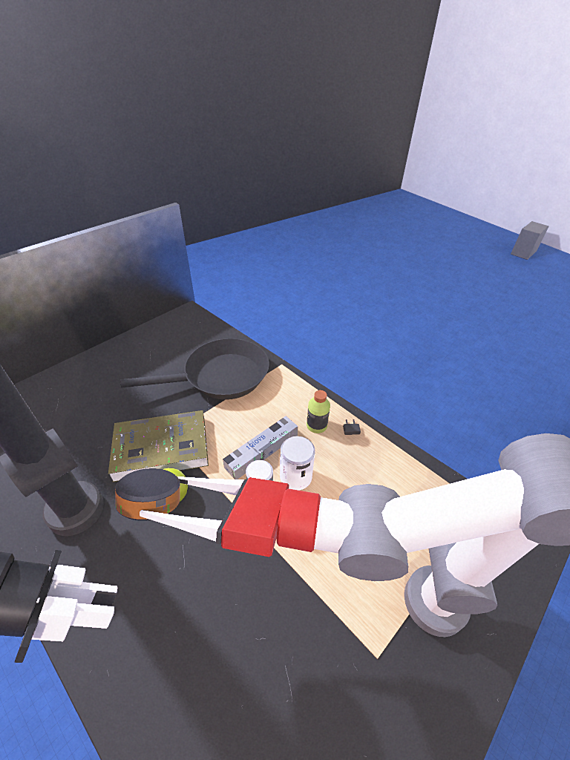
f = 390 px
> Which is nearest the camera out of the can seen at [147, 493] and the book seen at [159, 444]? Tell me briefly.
Closer: the can
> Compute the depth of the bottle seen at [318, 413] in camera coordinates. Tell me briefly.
Depth: 36.8 inches.
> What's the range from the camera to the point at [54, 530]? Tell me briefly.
30.5 inches.
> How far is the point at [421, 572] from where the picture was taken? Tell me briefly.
About 28.3 inches.
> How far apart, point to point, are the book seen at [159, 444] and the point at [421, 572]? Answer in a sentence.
It comes to 24.4 inches.
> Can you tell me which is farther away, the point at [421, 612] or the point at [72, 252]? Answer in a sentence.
The farther one is the point at [72, 252].
